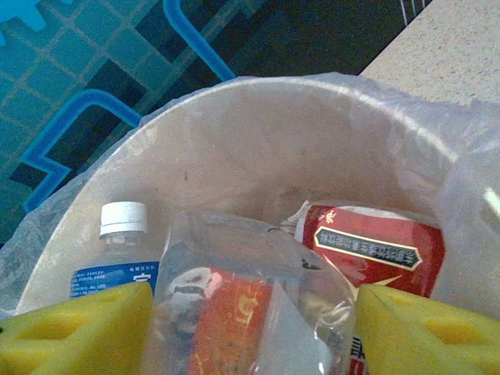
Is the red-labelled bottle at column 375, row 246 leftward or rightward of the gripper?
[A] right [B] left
A
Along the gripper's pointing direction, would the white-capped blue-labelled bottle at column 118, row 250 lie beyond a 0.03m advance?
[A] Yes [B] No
A
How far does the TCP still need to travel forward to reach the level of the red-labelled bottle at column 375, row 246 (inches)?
0.9in
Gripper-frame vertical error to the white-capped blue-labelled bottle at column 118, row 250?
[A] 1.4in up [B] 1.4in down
B
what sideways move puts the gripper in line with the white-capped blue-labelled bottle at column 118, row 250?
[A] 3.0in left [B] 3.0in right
A
